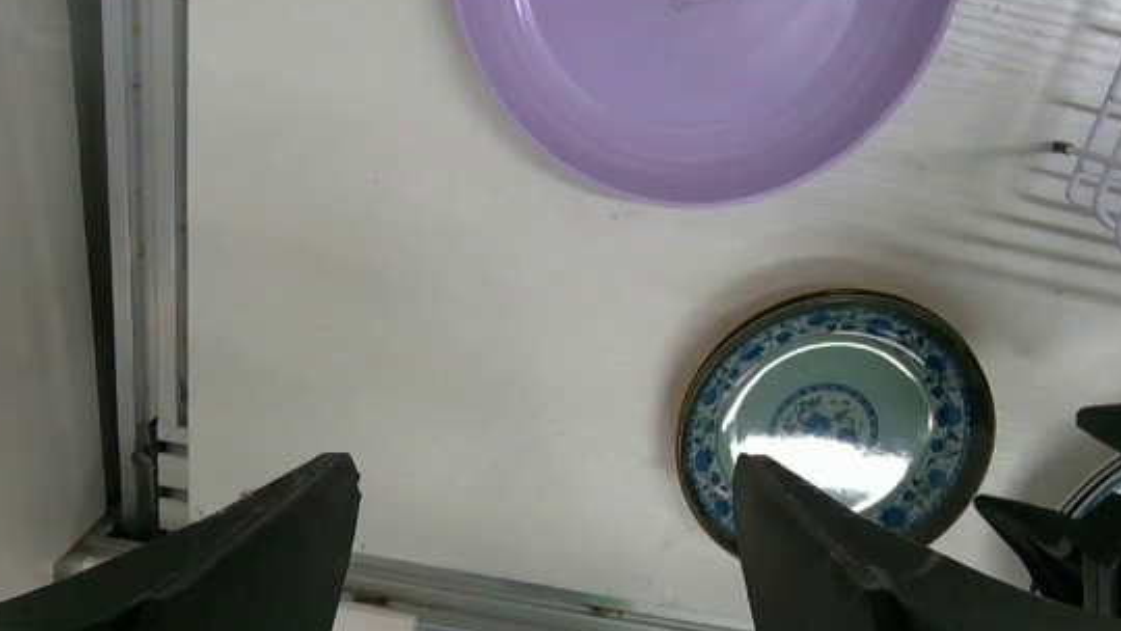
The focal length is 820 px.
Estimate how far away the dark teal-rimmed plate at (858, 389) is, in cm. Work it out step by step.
True size: about 14.8 cm
Opposite edges: (680, 425), (993, 412)
Size in the image = sqrt((993 - 680)^2 + (425 - 412)^2) = 313 px
Distance = focal length * true size / size in the image = 820 * 14.8 / 313 = 38.8 cm
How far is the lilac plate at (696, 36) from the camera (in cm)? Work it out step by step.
True size: about 19.0 cm
Opposite edges: (468, 38), (939, 38)
Size in the image = 939 - 468 = 471 px
Distance = focal length * true size / size in the image = 820 * 19.0 / 471 = 33.1 cm
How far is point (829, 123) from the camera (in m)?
0.35
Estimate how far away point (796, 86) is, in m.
0.35
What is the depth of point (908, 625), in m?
0.07
